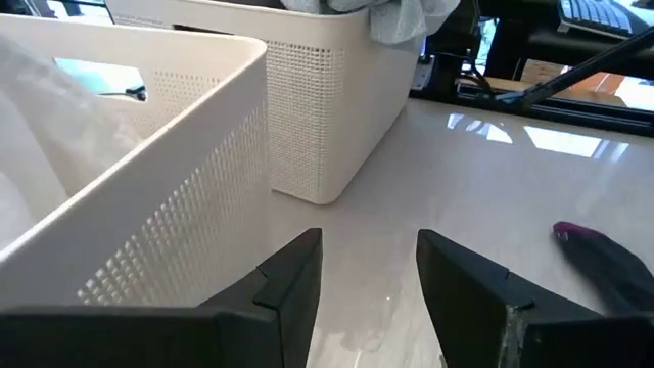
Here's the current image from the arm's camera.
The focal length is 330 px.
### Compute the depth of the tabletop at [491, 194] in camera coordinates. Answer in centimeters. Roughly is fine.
45 centimeters

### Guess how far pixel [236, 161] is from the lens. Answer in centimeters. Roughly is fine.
18 centimeters

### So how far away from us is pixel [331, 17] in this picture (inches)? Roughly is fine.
10 inches

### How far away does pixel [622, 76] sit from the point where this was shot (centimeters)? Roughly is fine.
72 centimeters

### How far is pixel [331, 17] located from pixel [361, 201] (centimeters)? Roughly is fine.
23 centimeters

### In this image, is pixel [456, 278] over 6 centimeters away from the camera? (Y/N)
Y

